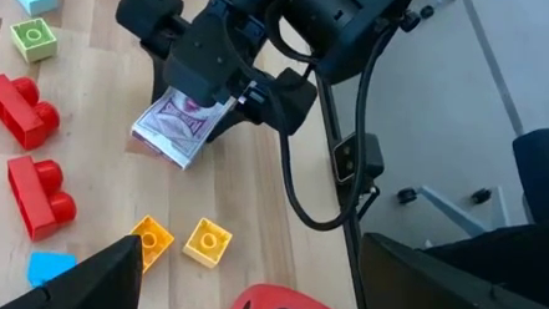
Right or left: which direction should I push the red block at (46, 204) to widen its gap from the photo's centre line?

left

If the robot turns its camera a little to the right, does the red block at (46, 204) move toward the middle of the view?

no

